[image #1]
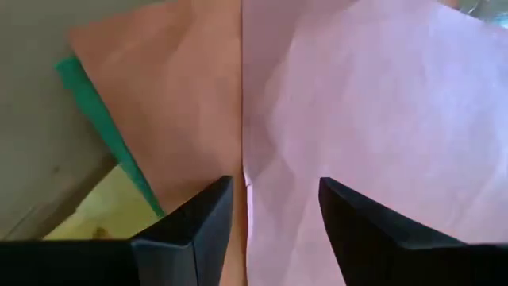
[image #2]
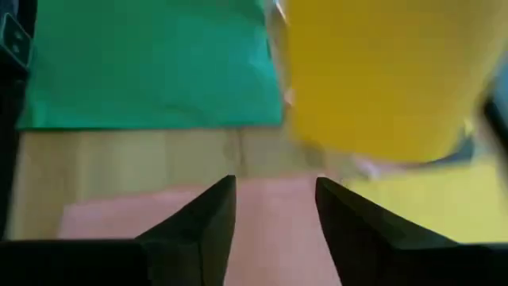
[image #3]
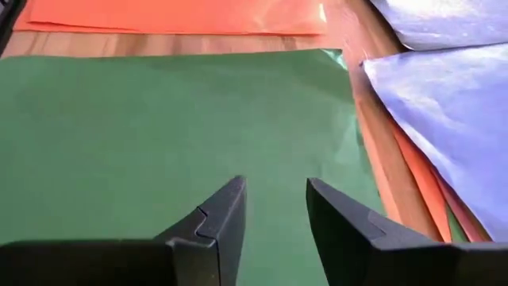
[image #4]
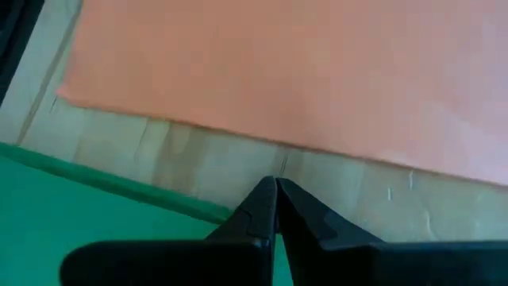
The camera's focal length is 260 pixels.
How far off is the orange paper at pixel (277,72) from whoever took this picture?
0.114 meters
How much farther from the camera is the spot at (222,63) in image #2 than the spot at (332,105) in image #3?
0.142 meters
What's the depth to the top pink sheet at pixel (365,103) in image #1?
0.150 meters
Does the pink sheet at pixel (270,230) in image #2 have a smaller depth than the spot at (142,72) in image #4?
No
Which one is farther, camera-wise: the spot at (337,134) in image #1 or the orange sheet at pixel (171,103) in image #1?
The spot at (337,134) in image #1
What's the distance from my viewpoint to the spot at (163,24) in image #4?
0.132 meters
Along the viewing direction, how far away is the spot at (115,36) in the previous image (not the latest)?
0.249 meters
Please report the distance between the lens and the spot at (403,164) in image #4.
0.099 meters
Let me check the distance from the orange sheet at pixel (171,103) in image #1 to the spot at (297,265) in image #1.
0.105 meters
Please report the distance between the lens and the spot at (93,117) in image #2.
0.293 meters
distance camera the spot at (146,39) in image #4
0.132 meters
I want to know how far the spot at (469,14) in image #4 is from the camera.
0.110 meters
